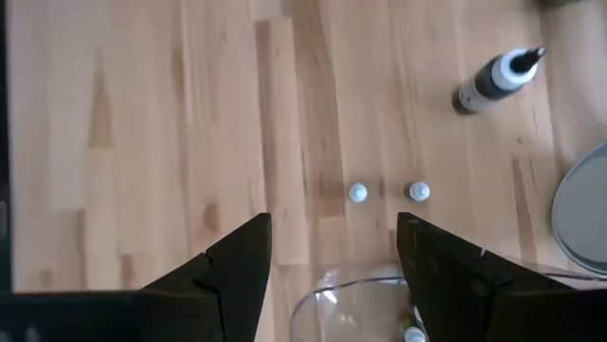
Prompt: Is there more horizontal room between the white cap located at (418,189) and the left edge of the photo than between it and the right edge?
1. yes 2. no
Response: 1

Prompt: Does a band rising from the image's bottom edge touch the white cap located at (418,189) before it touches the bottle located at (508,71)?
1. no 2. yes
Response: 2

Prompt: In top-left-origin pixel coordinates, is the y of the white cap located at (418,189) minus the y of the bottle located at (508,71) positive or negative?
1. negative 2. positive
Response: 2

